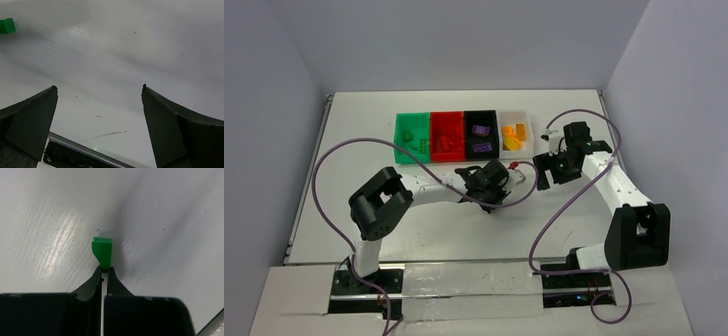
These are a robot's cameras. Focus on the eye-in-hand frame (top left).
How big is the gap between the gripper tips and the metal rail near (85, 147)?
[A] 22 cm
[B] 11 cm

A

